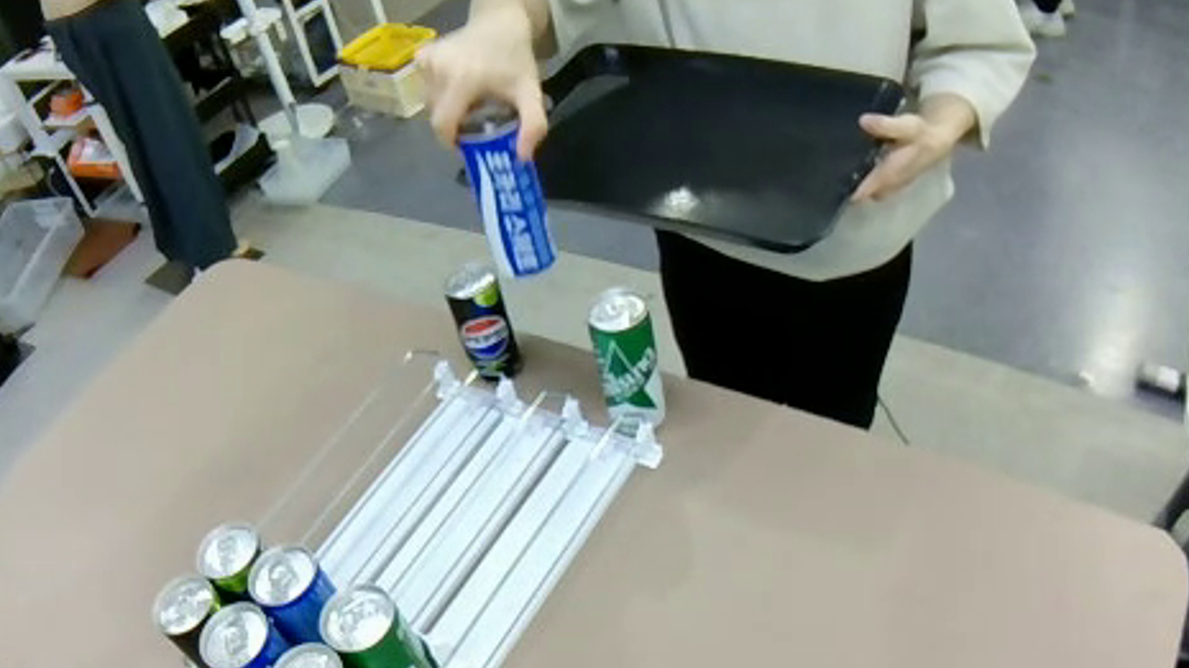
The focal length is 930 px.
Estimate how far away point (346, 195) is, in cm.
298.5
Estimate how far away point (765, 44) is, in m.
0.766
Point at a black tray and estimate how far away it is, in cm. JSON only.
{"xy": [732, 147], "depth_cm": 75.3}
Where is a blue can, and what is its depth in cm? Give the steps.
Position in the image: (287, 587)
Endpoints: (269, 615), (323, 573)
Size in pixels = √((323 − 269)² + (615 − 573)²) = 68 px
True size ≈ 4.8 cm
Depth = focal length × true size ÷ size in pixels = 930 × 4.8 ÷ 68 = 65.6 cm
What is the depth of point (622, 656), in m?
0.686
